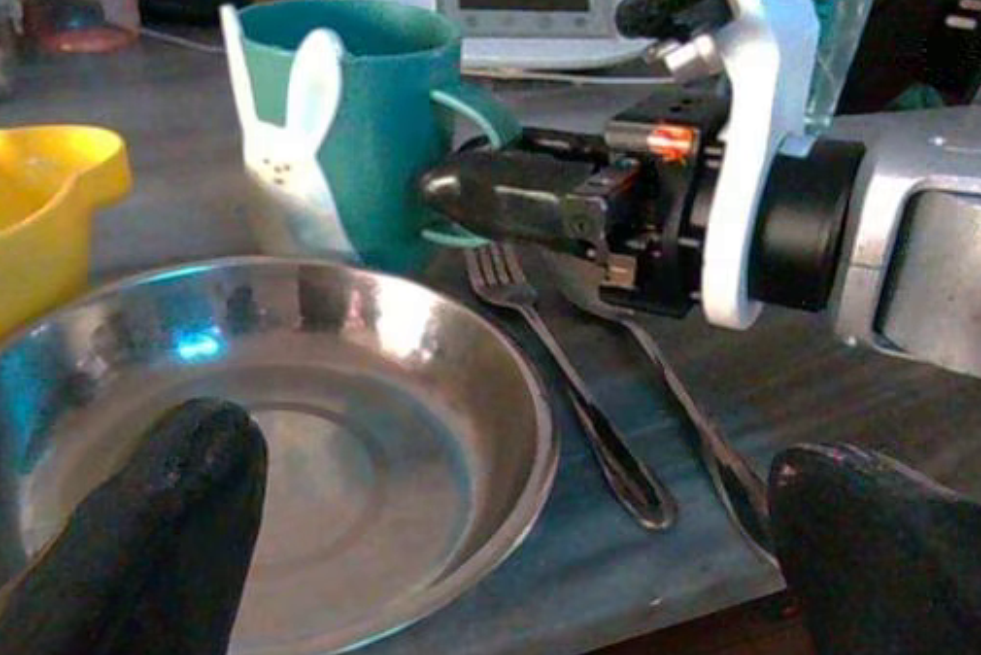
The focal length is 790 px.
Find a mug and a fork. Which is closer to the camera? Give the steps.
Mug: pixel (350, 88), depth ≈ 23.1 cm
Fork: pixel (496, 278), depth ≈ 31.1 cm
Depths: 23.1 < 31.1
Closer to the camera: mug
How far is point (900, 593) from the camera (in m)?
0.07
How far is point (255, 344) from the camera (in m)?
0.26
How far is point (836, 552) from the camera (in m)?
0.09
